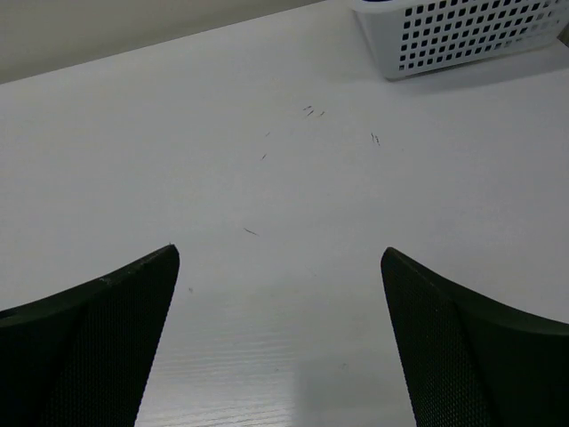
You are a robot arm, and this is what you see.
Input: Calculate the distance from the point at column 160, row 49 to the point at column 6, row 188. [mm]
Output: ~327 mm.
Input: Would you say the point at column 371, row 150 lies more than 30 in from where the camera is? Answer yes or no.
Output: No.
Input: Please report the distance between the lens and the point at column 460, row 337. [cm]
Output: ~8.1 cm.
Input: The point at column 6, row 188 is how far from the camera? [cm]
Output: ~43.8 cm.
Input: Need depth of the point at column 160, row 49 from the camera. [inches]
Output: ~23.6 in.
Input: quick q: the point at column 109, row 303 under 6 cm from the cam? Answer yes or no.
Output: No.
